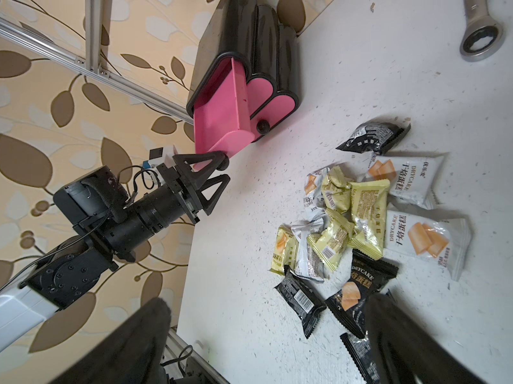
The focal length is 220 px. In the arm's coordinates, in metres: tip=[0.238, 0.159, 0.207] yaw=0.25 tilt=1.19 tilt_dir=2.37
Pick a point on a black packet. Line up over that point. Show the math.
Black packet: at (297, 293)
Spot straight below the gripper: (433, 306)
Error right in the image ≈ -0.156 m
Error up in the image ≈ 0.013 m
Image right, in the arm's axes = (cos(yaw), sin(yaw)) = (cos(0.25), sin(0.25)) = (0.969, 0.247)
Image up, in the arm's axes = (-sin(yaw), cos(yaw)) = (-0.247, 0.969)
Move = error right · image right + error up · image up = -0.156 · (0.969, 0.247) + 0.013 · (-0.247, 0.969) = (-0.154, -0.026) m
Target = tip + move = (0.238, 0.159) + (-0.154, -0.026) = (0.084, 0.133) m
Length of the move = √((-0.154)² + (-0.026)²) = 0.156 m
Lined up already (within 0.02 m)? 0.156 ≥ 0.02, so no
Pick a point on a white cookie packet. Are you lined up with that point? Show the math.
White cookie packet: at (410, 172)
Spot straight below the gripper: (433, 306)
Error right in the image ≈ 0.019 m (as if seen from straight overhead; perspective puts the point's pixel left of the landing spot)
Error up in the image ≈ 0.127 m
Image right, in the arm's axes = (cos(yaw), sin(yaw)) = (cos(0.25), sin(0.25)) = (0.969, 0.247)
Image up, in the arm's axes = (-sin(yaw), cos(yaw)) = (-0.247, 0.969)
Move = error right · image right + error up · image up = 0.019 · (0.969, 0.247) + 0.127 · (-0.247, 0.969) = (-0.013, 0.128) m
Target = tip + move = (0.238, 0.159) + (-0.013, 0.128) = (0.225, 0.287) m
Length of the move = √((-0.013)² + 0.128²) = 0.129 m
Lined up (within 0.02 m)? 0.129 ≥ 0.02, so no
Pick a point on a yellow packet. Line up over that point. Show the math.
Yellow packet: at (370, 192)
Spot straight below the gripper: (433, 306)
Error right in the image ≈ -0.022 m
Error up in the image ≈ 0.114 m
Image right, in the arm's axes = (cos(yaw), sin(yaw)) = (cos(0.25), sin(0.25)) = (0.969, 0.247)
Image up, in the arm's axes = (-sin(yaw), cos(yaw)) = (-0.247, 0.969)
Move = error right · image right + error up · image up = -0.022 · (0.969, 0.247) + 0.114 · (-0.247, 0.969) = (-0.049, 0.105) m
Target = tip + move = (0.238, 0.159) + (-0.049, 0.105) = (0.189, 0.264) m
Length of the move = √((-0.049)² + 0.105²) = 0.116 m
Lined up already (within 0.02 m)? 0.116 ≥ 0.02, so no
